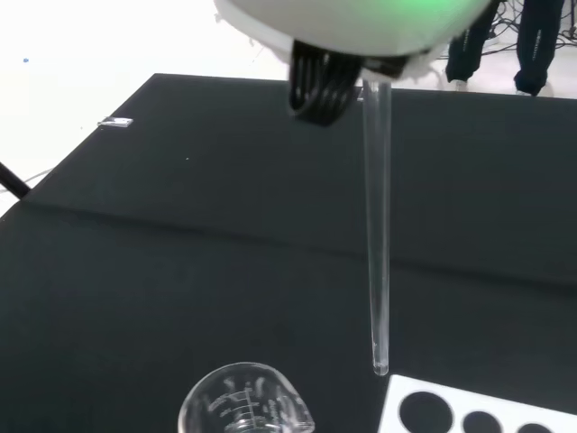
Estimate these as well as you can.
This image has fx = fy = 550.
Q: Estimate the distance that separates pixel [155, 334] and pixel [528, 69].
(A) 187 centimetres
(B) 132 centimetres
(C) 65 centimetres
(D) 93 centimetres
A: (A) 187 centimetres
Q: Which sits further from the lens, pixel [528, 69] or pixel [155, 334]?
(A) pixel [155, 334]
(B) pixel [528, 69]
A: (B) pixel [528, 69]
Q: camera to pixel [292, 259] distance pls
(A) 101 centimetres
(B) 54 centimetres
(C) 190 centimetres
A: (B) 54 centimetres
